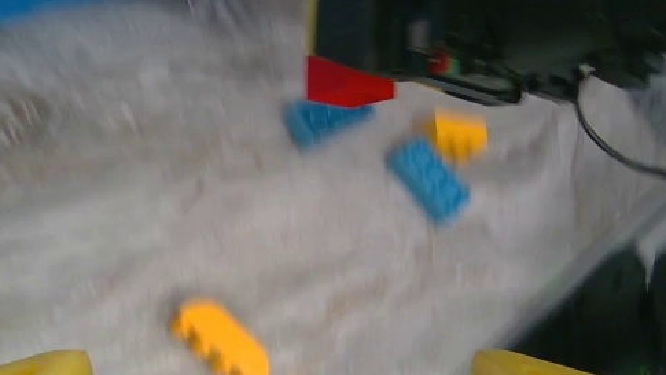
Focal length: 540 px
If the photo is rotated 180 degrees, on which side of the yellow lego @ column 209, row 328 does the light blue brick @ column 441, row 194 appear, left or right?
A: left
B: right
A
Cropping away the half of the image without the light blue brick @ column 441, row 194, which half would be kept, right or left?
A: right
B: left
A
